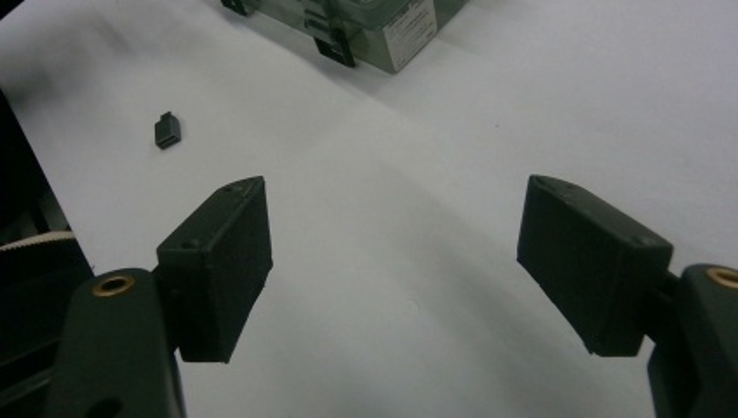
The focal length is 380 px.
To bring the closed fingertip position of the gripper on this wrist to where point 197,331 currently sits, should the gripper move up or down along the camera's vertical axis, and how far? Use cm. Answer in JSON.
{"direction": "down", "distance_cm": 1.7}

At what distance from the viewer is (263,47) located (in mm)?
252

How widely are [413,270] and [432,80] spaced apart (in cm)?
10.2

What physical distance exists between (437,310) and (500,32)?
0.15 meters

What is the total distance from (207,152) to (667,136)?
0.733 ft

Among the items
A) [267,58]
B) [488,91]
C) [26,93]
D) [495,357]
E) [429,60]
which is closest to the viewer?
[495,357]

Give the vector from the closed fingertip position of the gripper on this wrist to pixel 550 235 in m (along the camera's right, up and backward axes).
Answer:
(0.035, 0.000, 0.022)

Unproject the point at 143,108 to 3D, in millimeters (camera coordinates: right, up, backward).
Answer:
(-157, 70, -262)

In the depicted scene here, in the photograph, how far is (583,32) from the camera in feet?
0.59

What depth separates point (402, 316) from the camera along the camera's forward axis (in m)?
0.14

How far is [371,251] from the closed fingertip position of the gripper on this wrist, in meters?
0.05

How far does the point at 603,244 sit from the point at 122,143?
280mm

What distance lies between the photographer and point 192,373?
162 millimetres

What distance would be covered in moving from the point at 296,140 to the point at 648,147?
15.9cm

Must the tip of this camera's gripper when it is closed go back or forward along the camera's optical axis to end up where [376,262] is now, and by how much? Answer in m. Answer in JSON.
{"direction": "forward", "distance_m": 0.046}

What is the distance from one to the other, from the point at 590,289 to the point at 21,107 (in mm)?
432

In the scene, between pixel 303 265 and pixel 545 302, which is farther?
pixel 303 265

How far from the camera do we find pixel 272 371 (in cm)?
15.1

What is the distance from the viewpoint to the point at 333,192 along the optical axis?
0.596ft

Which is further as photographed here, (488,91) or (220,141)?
(220,141)

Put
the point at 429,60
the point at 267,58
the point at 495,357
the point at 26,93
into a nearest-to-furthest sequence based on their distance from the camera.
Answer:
1. the point at 495,357
2. the point at 429,60
3. the point at 267,58
4. the point at 26,93

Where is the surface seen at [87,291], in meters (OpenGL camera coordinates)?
(-0.049, -0.015, -0.066)

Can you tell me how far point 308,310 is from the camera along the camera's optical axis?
15.8cm

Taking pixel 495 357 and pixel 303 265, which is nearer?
pixel 495 357

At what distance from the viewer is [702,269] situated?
67 millimetres

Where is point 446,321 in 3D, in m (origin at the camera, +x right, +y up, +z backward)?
(0.029, -0.042, -0.139)

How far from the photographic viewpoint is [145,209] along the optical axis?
21.6 centimetres
